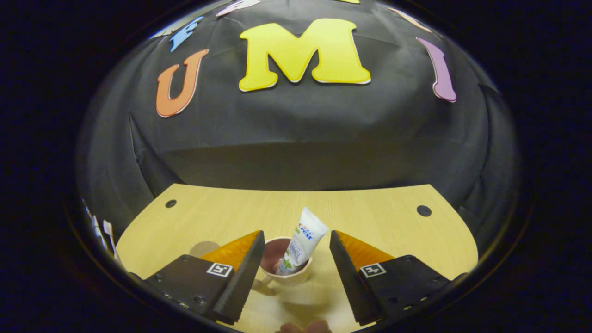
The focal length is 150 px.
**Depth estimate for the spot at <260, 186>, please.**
From the look of it, the spot at <260, 186> is 18.6 in from the camera.

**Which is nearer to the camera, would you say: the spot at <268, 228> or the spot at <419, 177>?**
Of the spot at <419, 177> and the spot at <268, 228>, the one nearer the lens is the spot at <268, 228>.

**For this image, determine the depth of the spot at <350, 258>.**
From the lens, the spot at <350, 258> is about 3.4 in away.

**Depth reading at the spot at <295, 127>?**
The spot at <295, 127> is at a depth of 14.1 in.

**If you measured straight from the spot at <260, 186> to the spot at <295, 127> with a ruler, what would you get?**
The spot at <295, 127> lies at a distance from the spot at <260, 186> of about 9.5 in.

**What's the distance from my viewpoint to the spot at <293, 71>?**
From the look of it, the spot at <293, 71> is 11.4 in from the camera.

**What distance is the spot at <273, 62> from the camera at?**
Measured from the camera, the spot at <273, 62> is 11.2 in away.

